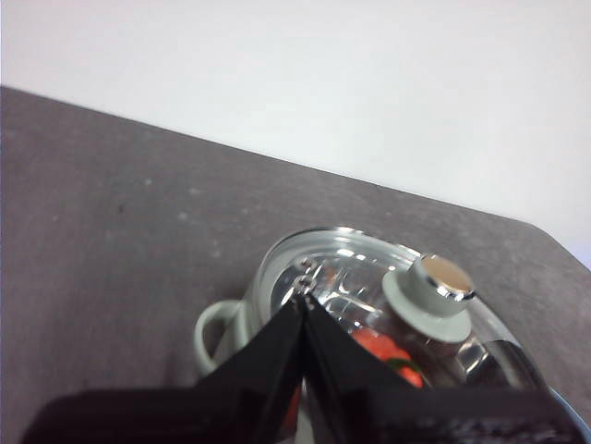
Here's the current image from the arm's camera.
> Work out how far left or right the lid at x=369, y=278 is from the claw.
right by 6.7 centimeters
> How far across, left or right, is the knob at x=431, y=296 from the jaws?
right by 8.6 centimeters
> left or right of the jaws: the orange-red pumpkin at x=388, y=351
right
> distance from camera to the knob at x=431, y=296?
27.9 centimeters
> what's the forward distance to the lid at x=369, y=278 from the fingertips along the gripper's pointing direction
25.3 centimeters
